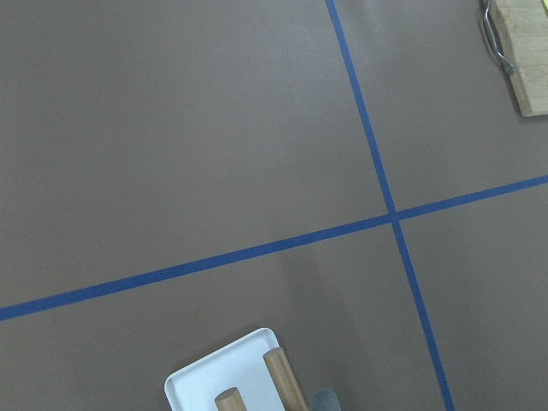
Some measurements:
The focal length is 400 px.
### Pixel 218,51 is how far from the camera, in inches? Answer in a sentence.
Pixel 218,51 sits about 16.4 inches away.

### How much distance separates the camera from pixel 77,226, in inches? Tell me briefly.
Roughly 13.6 inches from the viewpoint.

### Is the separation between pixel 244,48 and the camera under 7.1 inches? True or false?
False

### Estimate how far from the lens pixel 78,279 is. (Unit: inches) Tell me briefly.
Maybe 13.3 inches.

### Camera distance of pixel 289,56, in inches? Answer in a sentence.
Its depth is about 17.4 inches.

